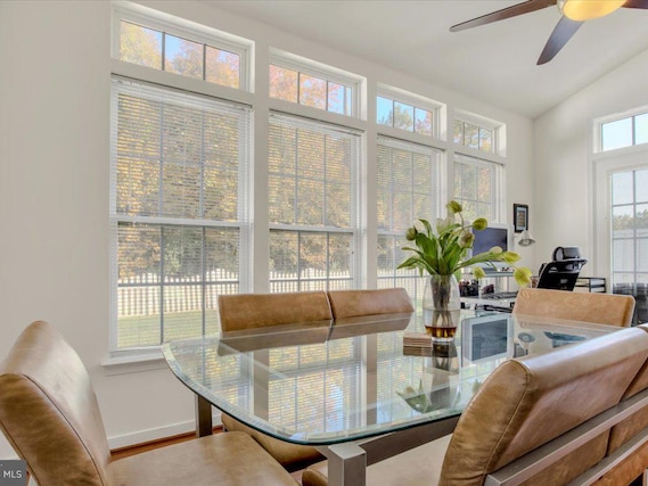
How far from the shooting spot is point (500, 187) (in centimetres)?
458

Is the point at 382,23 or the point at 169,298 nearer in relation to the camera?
the point at 169,298

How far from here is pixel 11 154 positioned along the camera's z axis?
1.98 m

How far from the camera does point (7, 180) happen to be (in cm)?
197

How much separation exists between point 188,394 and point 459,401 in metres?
1.98

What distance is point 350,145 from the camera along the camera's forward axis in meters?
3.32

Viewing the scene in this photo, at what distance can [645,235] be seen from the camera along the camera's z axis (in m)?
3.96

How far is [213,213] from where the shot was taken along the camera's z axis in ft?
8.70

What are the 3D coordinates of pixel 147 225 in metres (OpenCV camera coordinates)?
(-1.12, -0.11, 2.42)

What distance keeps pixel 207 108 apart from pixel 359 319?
5.70 ft

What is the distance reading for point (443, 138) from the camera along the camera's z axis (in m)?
3.95

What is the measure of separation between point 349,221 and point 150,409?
2009 mm

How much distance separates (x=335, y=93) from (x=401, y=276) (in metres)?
1.74

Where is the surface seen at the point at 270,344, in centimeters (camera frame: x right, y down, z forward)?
(-23, 43, 165)

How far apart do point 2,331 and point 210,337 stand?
116 centimetres

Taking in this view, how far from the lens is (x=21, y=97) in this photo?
79.3 inches

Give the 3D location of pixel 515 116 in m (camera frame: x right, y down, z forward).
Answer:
(2.26, -1.49, 4.66)

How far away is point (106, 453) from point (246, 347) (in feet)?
2.09

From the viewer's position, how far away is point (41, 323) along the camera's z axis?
1.10 metres

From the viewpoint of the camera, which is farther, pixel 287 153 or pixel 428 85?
pixel 428 85

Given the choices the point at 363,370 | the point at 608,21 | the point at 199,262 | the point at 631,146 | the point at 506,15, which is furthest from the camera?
the point at 631,146

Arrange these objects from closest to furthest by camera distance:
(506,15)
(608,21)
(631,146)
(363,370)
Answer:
1. (363,370)
2. (506,15)
3. (608,21)
4. (631,146)

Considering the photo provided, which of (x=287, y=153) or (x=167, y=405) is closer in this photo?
(x=167, y=405)
